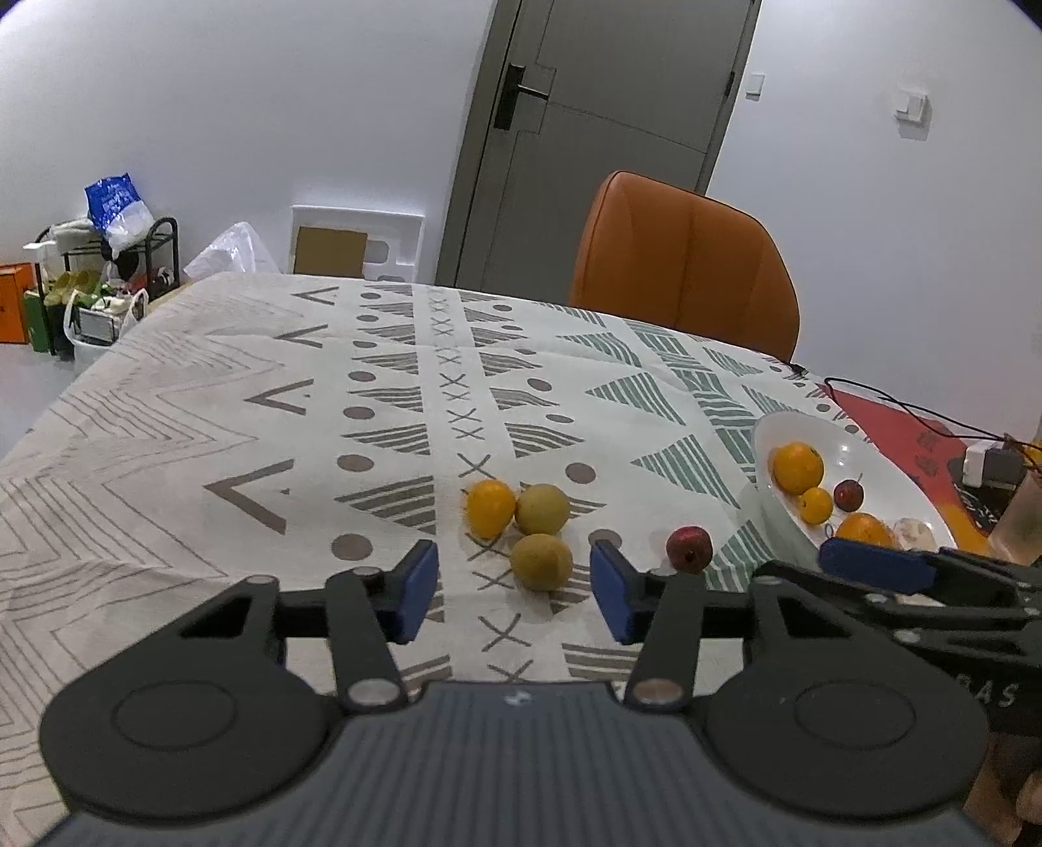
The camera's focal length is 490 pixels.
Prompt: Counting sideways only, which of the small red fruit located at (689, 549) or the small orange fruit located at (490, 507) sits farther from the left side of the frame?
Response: the small red fruit

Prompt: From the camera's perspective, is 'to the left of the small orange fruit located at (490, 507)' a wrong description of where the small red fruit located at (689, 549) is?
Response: yes

